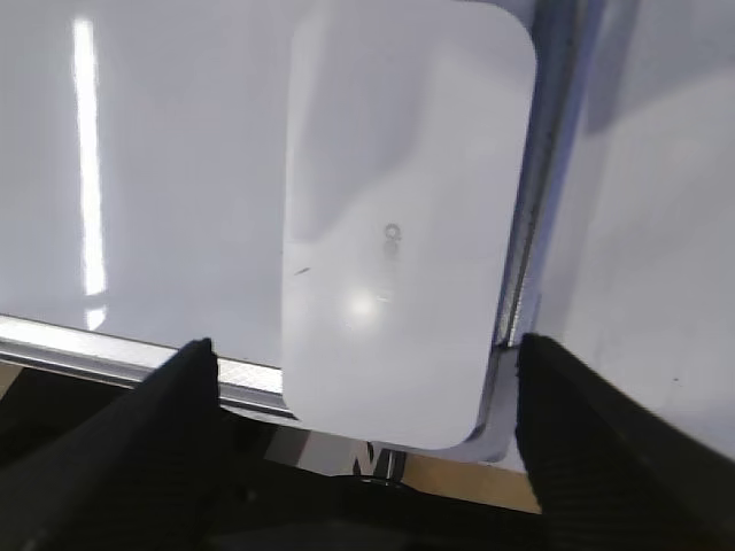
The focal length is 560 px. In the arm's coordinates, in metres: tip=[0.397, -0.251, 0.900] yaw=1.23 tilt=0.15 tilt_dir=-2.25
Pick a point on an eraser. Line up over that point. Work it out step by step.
Eraser: at (408, 219)
Where the gripper would land: (382, 291)
Offset right in the picture ≈ 0.008 m
Offset up in the picture ≈ 0.021 m
Picture right, in the arm's axes = (cos(yaw), sin(yaw)) = (cos(1.23), sin(1.23)) = (0.334, 0.942)
Picture up, in the arm's axes = (-sin(yaw), cos(yaw)) = (-0.942, 0.334)
Move = offset right × picture right + offset up × picture up = 0.008 × (0.334, 0.942) + 0.021 × (-0.942, 0.334) = (-0.017, 0.015) m
Target = tip + move = (0.397, -0.251) + (-0.017, 0.015) = (0.380, -0.236) m
Length of the move = √((-0.017)² + 0.015²) = 0.023 m
Lined up before the move (within 0.02 m)? 0.023 ≥ 0.02, so no
